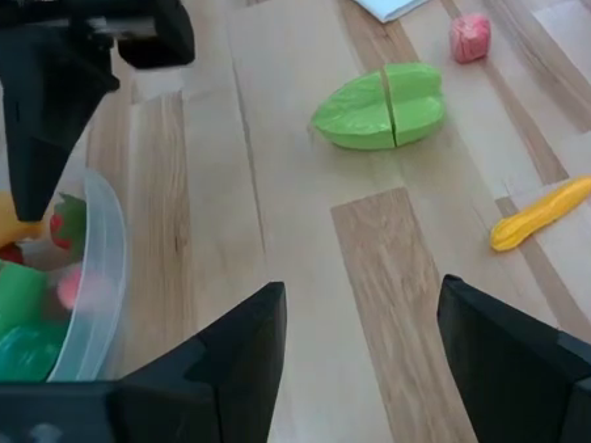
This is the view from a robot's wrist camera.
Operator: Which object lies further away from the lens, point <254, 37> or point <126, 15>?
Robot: Point <254, 37>.
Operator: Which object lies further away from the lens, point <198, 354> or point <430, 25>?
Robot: Point <430, 25>.
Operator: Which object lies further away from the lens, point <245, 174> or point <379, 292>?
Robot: Point <245, 174>.
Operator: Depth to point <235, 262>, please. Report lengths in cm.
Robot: I'd say 25.1 centimetres.
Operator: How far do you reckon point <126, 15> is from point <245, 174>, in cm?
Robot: Just about 12.2 centimetres.
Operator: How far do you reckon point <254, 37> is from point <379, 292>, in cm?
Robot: Just about 24.3 centimetres.
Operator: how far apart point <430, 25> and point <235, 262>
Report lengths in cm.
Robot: 22.6 centimetres
